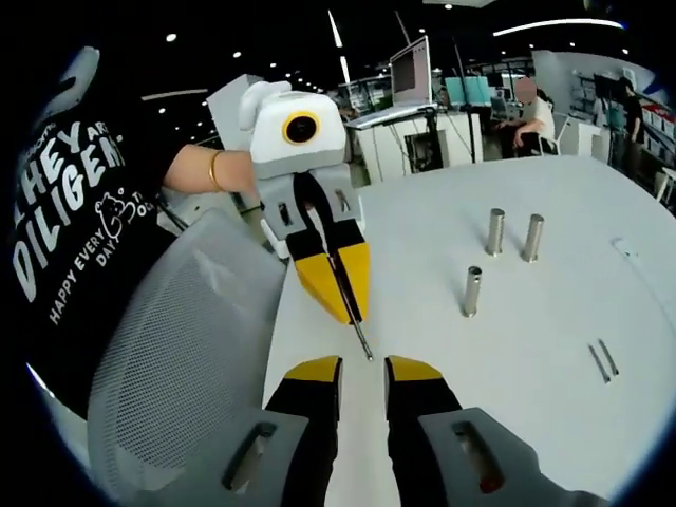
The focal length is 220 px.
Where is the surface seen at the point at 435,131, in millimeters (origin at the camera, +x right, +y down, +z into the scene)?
(331, -500, 744)

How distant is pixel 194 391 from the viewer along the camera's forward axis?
0.159 meters

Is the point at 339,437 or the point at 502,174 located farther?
the point at 502,174

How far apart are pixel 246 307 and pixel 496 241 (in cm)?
34.9

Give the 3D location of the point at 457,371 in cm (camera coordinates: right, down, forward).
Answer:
(9.7, 10.5, 17.0)

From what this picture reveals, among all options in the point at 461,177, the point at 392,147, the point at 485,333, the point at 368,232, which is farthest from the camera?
the point at 392,147

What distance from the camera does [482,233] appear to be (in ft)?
0.995

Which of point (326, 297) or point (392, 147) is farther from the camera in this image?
point (392, 147)

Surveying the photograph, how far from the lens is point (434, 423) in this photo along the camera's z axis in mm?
52

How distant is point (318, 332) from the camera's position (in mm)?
252

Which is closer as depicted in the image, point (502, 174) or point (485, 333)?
point (485, 333)

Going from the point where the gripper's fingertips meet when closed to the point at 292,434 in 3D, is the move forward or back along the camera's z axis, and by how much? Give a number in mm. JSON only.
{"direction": "back", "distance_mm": 77}

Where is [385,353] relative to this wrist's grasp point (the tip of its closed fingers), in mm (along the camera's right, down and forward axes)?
(29, 35, 83)

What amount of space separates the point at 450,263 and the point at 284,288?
24.4 centimetres

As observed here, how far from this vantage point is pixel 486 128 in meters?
2.967

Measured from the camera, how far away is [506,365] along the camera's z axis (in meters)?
0.153

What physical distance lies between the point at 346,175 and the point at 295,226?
0.065 meters

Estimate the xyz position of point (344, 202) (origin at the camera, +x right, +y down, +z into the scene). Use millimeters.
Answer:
(-6, -41, 162)

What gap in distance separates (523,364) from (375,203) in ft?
1.346

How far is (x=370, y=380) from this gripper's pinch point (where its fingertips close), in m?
0.086

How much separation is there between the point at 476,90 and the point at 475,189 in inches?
60.63

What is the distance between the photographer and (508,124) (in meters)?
1.601

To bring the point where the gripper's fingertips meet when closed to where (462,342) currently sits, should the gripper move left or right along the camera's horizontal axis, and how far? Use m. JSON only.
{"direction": "right", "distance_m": 0.104}

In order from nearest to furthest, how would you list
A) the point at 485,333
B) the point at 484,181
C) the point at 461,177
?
the point at 485,333 < the point at 484,181 < the point at 461,177

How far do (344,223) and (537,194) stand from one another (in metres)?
0.456

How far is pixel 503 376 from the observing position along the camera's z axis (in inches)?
5.78

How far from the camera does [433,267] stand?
0.282 metres
